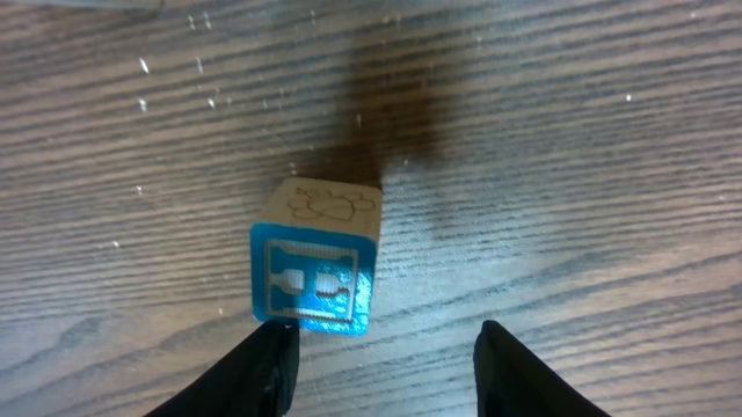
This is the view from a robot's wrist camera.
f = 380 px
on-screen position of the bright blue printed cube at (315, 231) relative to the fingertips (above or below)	Above
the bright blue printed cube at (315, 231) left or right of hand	Left
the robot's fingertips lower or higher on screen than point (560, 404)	Higher
